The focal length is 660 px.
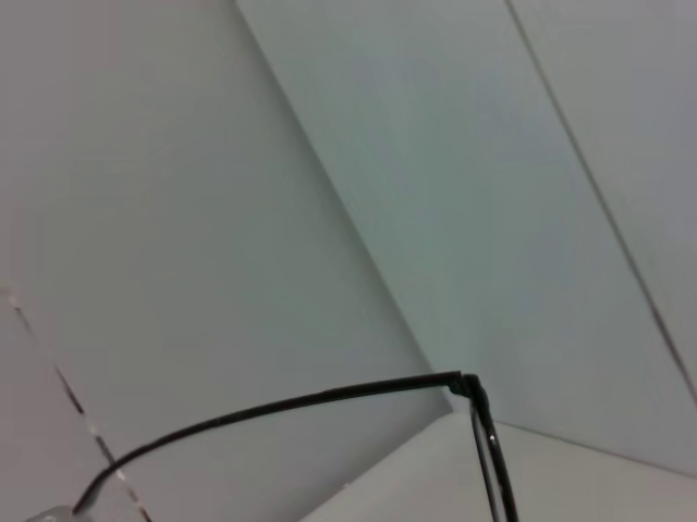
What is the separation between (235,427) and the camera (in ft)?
2.51

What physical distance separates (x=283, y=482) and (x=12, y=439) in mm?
299

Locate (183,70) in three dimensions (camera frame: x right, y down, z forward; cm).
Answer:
(-19.0, -21.2, 73.0)

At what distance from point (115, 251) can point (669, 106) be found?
54.3cm

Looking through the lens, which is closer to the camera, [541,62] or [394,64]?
[541,62]

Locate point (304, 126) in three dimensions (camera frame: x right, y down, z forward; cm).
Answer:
(-6.2, -16.4, 79.3)

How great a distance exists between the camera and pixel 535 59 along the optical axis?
457mm

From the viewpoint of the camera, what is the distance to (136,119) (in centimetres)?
70.8

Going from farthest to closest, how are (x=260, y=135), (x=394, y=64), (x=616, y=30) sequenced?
(x=260, y=135)
(x=394, y=64)
(x=616, y=30)

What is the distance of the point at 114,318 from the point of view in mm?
705

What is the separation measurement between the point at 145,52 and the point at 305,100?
18.2 cm

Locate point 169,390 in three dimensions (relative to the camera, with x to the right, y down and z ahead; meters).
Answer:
(-0.207, 0.143, 0.736)

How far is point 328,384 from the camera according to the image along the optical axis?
0.81 metres

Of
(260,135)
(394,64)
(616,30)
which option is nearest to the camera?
(616,30)

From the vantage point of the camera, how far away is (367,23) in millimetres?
598

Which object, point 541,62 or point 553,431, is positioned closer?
point 541,62

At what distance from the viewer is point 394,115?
0.64 m

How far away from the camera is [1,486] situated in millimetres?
677

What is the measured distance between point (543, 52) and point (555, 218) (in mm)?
135

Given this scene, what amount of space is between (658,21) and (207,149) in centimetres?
49.9

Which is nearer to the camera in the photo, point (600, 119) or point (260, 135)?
point (600, 119)

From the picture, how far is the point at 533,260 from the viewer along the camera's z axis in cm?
57.9

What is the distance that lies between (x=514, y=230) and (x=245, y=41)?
393 mm
